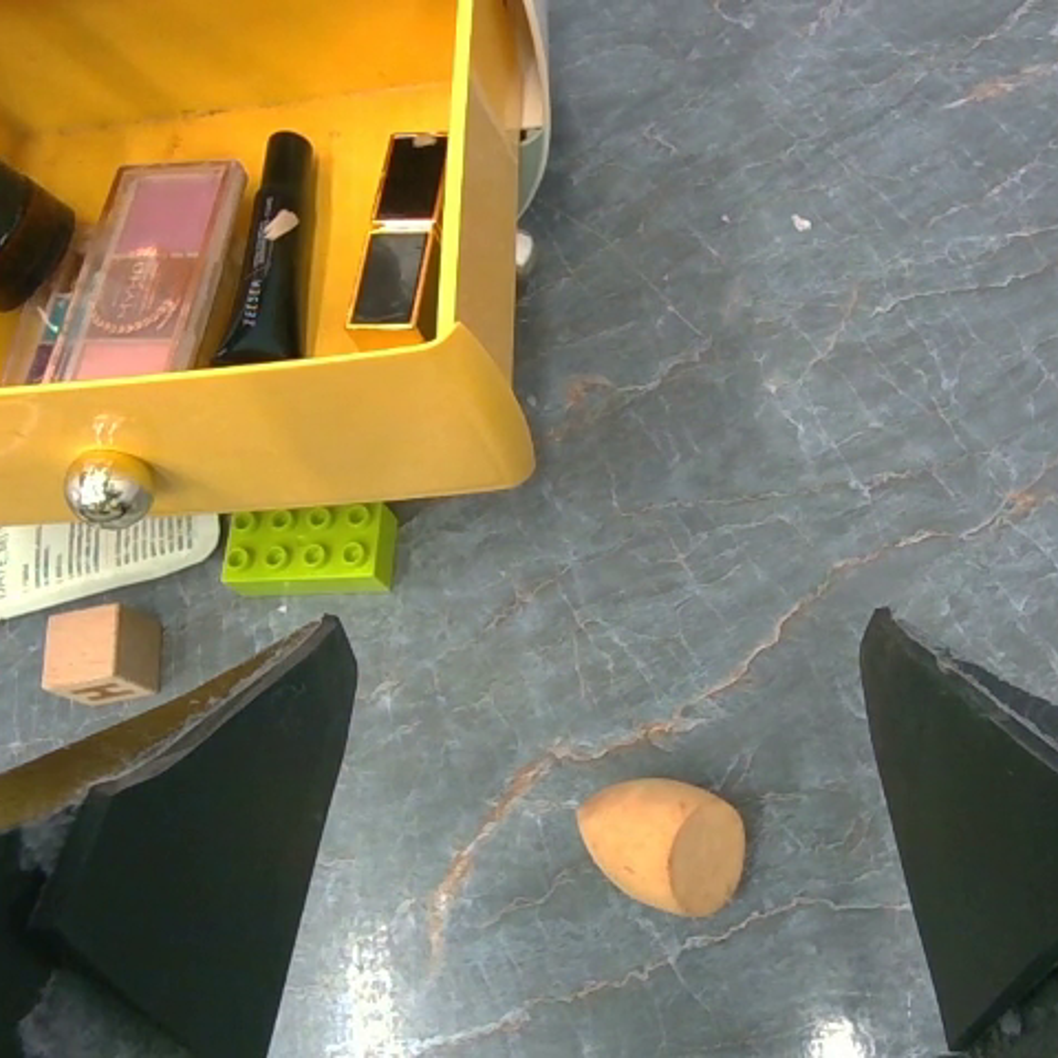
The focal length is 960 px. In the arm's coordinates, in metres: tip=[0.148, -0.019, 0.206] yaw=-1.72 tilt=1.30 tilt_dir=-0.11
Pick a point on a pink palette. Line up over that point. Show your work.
Pink palette: at (162, 236)
Where the gripper would land: (692, 791)
Gap right in the image ≈ -0.160 m
Gap up in the image ≈ 0.168 m
Image right, in the arm's axes = (cos(yaw), sin(yaw)) = (cos(-1.72), sin(-1.72)) = (-0.149, -0.989)
Image up, in the arm's axes = (-sin(yaw), cos(yaw)) = (0.989, -0.149)
Move = gap right * image right + gap up * image up = -0.160 * (-0.149, -0.989) + 0.168 * (0.989, -0.149) = (0.190, 0.133) m
Goal = tip + move = (0.148, -0.019) + (0.190, 0.133) = (0.338, 0.114) m
Length of the move = sqrt(0.190^2 + 0.133^2) = 0.232 m
Lined up before the move (within 0.02 m)? 0.232 >= 0.02, so no
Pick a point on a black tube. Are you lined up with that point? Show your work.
Black tube: at (265, 340)
Where the gripper would land: (692, 791)
Gap right in the image ≈ -0.124 m
Gap up in the image ≈ 0.130 m
Image right, in the arm's axes = (cos(yaw), sin(yaw)) = (cos(-1.72), sin(-1.72)) = (-0.149, -0.989)
Image up, in the arm's axes = (-sin(yaw), cos(yaw)) = (0.989, -0.149)
Move = gap right * image right + gap up * image up = -0.124 * (-0.149, -0.989) + 0.130 * (0.989, -0.149) = (0.147, 0.103) m
Goal = tip + move = (0.148, -0.019) + (0.147, 0.103) = (0.295, 0.084) m
Length of the move = sqrt(0.147^2 + 0.103^2) = 0.179 m
Lined up (within 0.02 m)? 0.179 >= 0.02, so no
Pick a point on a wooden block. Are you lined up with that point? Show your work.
Wooden block: at (102, 638)
Where the gripper would land: (692, 791)
Gap right in the image ≈ -0.221 m
Gap up in the image ≈ 0.062 m
Image right, in the arm's axes = (cos(yaw), sin(yaw)) = (cos(-1.72), sin(-1.72)) = (-0.149, -0.989)
Image up, in the arm's axes = (-sin(yaw), cos(yaw)) = (0.989, -0.149)
Move = gap right * image right + gap up * image up = -0.221 * (-0.149, -0.989) + 0.062 * (0.989, -0.149) = (0.094, 0.209) m
Goal = tip + move = (0.148, -0.019) + (0.094, 0.209) = (0.242, 0.190) m
Length of the move = sqrt(0.094^2 + 0.209^2) = 0.229 m
Lined up (within 0.02 m)? 0.229 >= 0.02, so no
